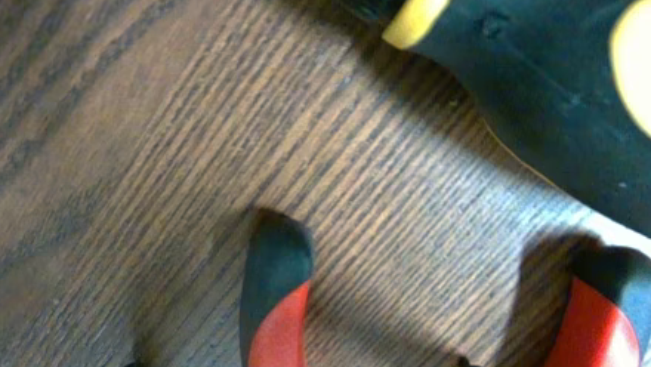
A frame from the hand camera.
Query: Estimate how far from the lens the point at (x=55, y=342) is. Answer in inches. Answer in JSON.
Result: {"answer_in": 3.6}
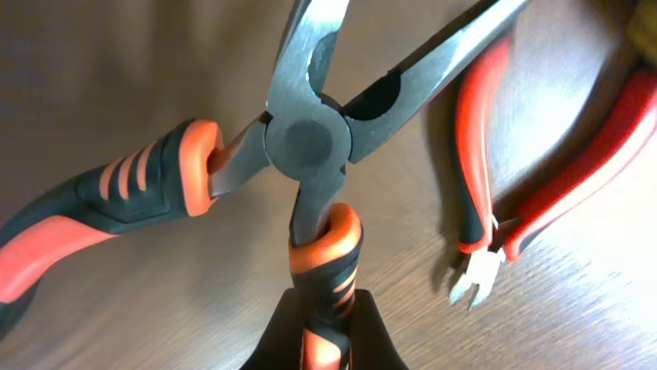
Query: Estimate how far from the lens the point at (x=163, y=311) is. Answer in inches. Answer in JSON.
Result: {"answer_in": 6.4}
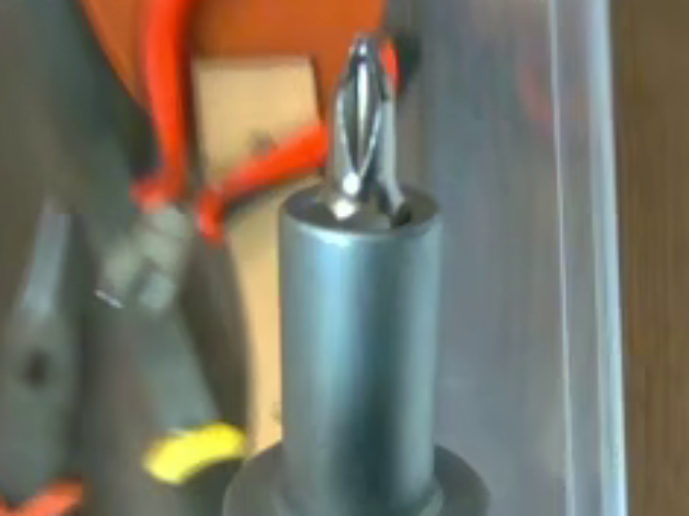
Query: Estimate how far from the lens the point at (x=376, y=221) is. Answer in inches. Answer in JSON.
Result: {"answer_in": 2.7}
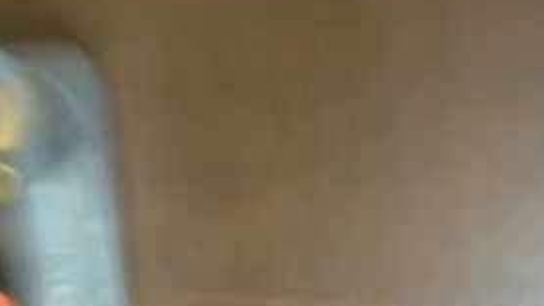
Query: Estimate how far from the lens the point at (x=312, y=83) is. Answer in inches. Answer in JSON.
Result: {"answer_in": 10.7}
